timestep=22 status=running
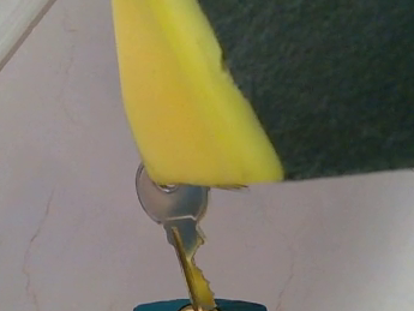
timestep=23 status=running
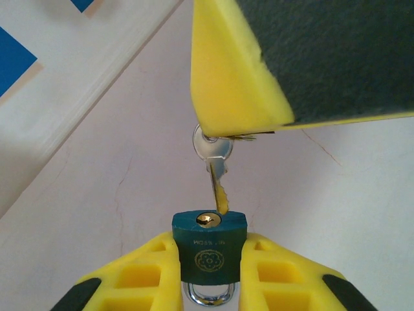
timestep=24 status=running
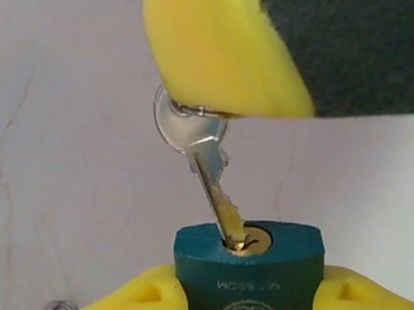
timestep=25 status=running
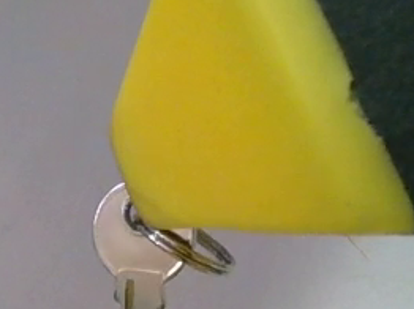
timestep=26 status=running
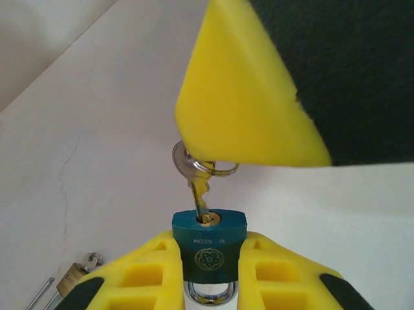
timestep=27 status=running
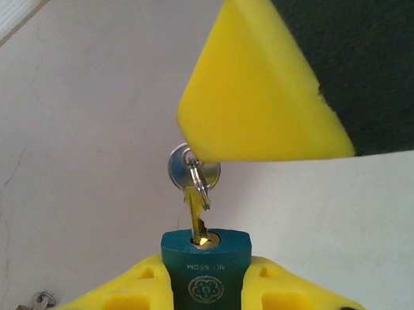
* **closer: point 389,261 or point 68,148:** point 389,261
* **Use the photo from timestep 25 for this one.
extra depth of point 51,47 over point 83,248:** 4.4 inches
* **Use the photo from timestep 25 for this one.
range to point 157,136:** 2.8 inches
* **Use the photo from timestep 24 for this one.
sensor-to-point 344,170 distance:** 9.7 inches
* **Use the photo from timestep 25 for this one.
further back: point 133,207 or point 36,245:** point 36,245
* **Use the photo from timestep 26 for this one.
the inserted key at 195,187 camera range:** 3.3 inches
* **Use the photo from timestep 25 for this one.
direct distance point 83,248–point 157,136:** 9.7 inches
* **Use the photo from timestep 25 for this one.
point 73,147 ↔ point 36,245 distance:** 2.6 inches
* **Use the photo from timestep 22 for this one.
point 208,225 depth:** 11.7 inches
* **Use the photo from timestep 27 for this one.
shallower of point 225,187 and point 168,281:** point 168,281
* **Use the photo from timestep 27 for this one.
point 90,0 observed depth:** 20.0 inches
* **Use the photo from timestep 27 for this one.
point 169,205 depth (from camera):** 10.8 inches
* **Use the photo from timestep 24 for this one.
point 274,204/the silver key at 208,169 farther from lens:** point 274,204
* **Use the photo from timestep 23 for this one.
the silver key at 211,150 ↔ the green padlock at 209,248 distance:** 1.3 inches
